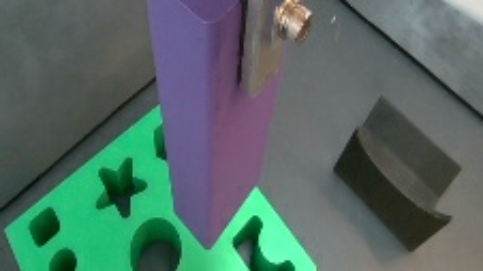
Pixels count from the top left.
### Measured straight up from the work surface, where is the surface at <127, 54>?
4.9 cm

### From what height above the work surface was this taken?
38.8 cm

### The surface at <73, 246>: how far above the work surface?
4.9 cm

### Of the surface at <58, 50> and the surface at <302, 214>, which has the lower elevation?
the surface at <302, 214>

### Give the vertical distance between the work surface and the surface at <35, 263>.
4.9 cm

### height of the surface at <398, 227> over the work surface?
1.5 cm

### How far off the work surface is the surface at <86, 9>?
10.8 cm

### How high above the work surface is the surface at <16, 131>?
5.5 cm

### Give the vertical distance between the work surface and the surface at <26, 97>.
7.4 cm

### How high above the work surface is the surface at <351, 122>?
0.0 cm

